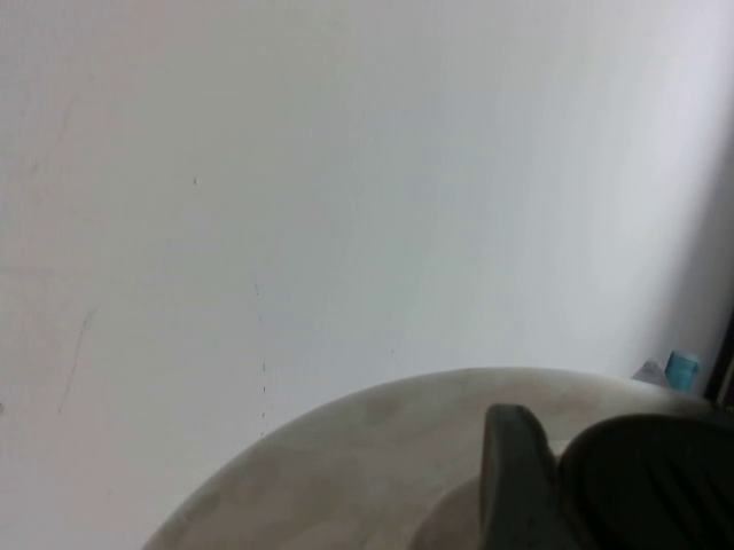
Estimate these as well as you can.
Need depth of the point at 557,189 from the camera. 68 cm, roughly.
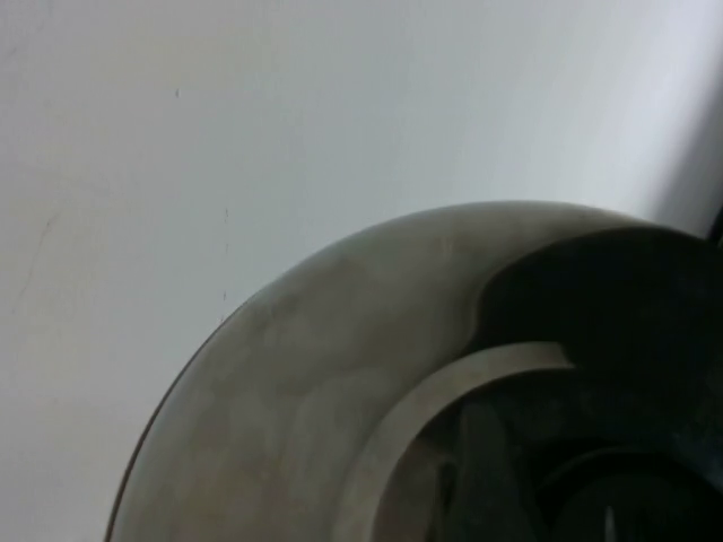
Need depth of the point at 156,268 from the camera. 41 cm, roughly.
